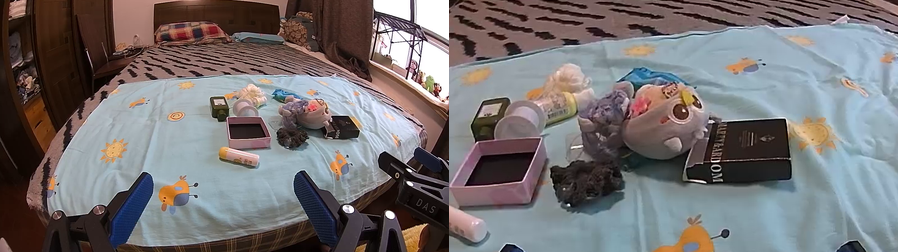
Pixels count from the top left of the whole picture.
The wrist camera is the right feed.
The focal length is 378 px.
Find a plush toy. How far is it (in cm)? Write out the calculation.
Pixel: (664, 122)
Opposite edges: (651, 159), (681, 83)
Apparent size = √((681 - 651)² + (159 - 83)²) = 82 px
True size ≈ 6.9 cm
Depth = focal length · true size / apparent size = 378 · 6.9 / 82 = 31.8 cm
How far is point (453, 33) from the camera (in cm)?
90.6
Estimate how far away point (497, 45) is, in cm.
74.3
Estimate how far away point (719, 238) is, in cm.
26.1
